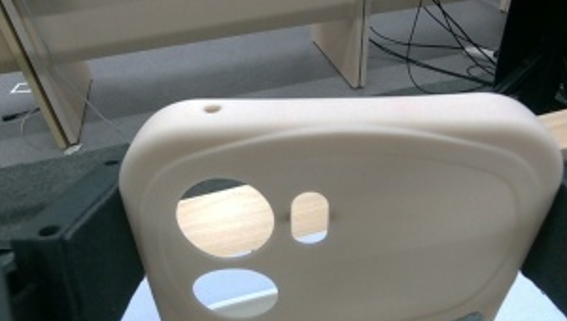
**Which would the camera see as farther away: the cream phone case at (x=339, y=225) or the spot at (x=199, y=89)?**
The spot at (x=199, y=89)

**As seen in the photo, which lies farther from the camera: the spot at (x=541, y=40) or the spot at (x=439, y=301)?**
The spot at (x=541, y=40)

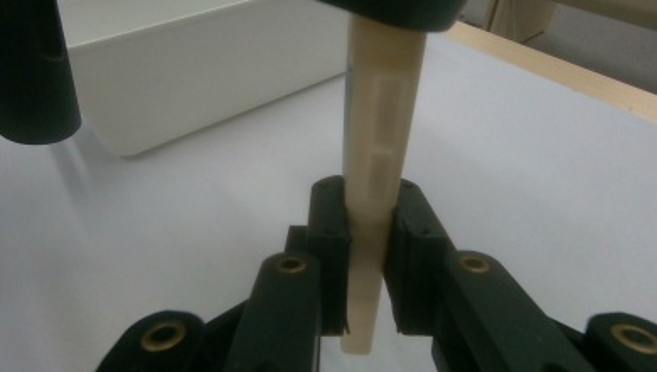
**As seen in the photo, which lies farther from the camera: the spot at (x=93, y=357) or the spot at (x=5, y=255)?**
The spot at (x=5, y=255)

